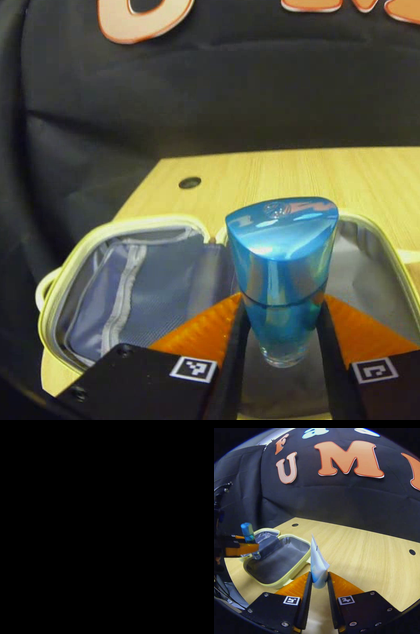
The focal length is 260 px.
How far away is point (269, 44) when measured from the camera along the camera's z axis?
388 millimetres

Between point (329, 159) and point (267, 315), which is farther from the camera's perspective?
point (329, 159)

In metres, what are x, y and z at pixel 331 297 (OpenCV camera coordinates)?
(0.067, 0.061, 0.126)

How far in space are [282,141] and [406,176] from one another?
1.022 feet

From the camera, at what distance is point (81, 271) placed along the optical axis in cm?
37.5

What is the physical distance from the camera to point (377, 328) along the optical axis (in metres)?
0.086

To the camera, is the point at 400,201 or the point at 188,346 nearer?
the point at 188,346

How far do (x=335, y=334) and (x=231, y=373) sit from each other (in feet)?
0.168

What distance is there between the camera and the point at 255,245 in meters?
0.080

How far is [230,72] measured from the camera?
0.456 meters

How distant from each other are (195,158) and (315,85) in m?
0.382

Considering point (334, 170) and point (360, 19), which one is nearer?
point (360, 19)

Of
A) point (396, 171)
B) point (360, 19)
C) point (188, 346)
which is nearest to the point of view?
point (188, 346)

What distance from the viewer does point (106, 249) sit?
0.412 m

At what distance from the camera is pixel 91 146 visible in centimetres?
67.0

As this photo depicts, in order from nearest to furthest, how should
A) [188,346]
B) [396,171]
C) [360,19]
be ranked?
[188,346]
[360,19]
[396,171]

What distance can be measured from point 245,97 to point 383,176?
0.369 m

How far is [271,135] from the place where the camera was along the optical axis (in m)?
0.560

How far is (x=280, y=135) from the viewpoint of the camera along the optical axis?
0.554 metres

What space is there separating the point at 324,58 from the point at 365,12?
0.156 m

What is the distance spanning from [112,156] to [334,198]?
60.3 centimetres

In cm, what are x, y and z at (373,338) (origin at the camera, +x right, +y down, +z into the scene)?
(6.5, 6.7, 7.9)

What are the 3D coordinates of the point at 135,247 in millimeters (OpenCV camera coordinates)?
(-125, 70, 398)
